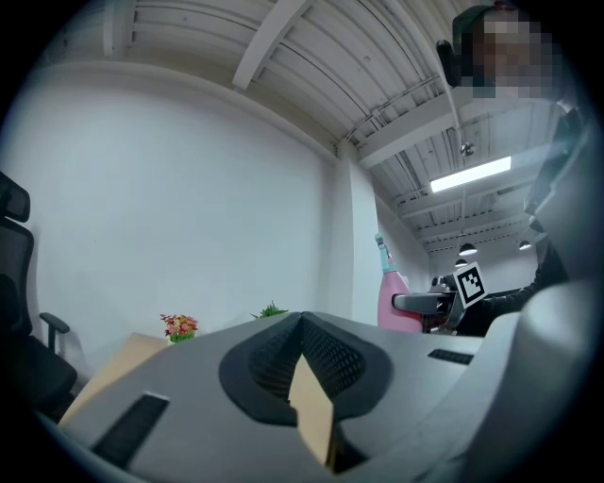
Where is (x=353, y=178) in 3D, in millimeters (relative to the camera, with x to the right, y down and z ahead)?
(758, -990, 2039)

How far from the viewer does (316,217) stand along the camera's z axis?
185.8 cm

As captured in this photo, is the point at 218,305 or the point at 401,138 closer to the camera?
the point at 218,305

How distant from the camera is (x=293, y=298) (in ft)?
4.671

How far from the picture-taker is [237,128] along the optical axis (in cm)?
132.7

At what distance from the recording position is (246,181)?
4.371ft

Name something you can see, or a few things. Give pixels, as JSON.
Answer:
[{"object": "bottle", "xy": [389, 283]}]

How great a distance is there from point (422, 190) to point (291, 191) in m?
3.809

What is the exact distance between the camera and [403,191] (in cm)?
346.6

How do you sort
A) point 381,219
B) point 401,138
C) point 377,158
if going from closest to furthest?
point 401,138
point 377,158
point 381,219

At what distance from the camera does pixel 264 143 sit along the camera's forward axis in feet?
5.048

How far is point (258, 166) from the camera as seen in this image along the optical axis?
144.1cm

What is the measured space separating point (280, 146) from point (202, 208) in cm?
131.4

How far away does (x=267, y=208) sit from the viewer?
4.709ft

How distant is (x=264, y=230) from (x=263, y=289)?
56.4cm

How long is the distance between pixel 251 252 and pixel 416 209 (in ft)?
14.701

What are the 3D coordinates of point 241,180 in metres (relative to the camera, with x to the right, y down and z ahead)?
(-0.639, -0.622, 1.297)

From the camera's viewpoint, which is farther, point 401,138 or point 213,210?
point 401,138
